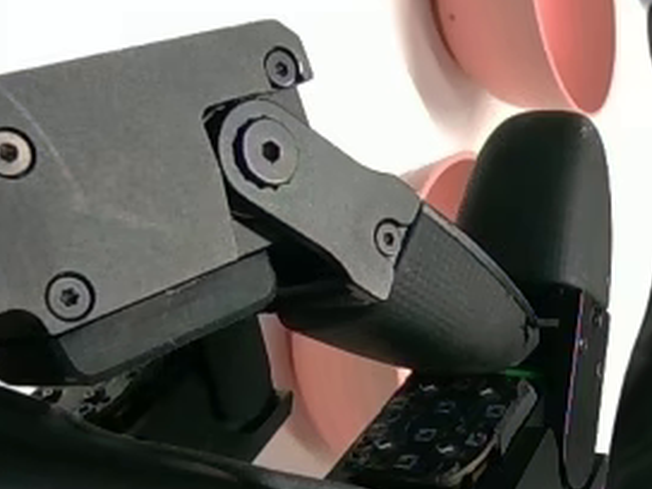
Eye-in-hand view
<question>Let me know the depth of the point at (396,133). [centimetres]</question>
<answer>39.2 centimetres</answer>
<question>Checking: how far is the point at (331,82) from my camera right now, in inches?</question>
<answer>13.9 inches</answer>
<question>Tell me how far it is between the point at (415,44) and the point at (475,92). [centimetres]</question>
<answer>6.0 centimetres</answer>
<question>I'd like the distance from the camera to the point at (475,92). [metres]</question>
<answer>0.460 metres</answer>
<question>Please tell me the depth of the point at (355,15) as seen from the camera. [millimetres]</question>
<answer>370 millimetres</answer>
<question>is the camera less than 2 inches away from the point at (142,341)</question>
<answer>no</answer>
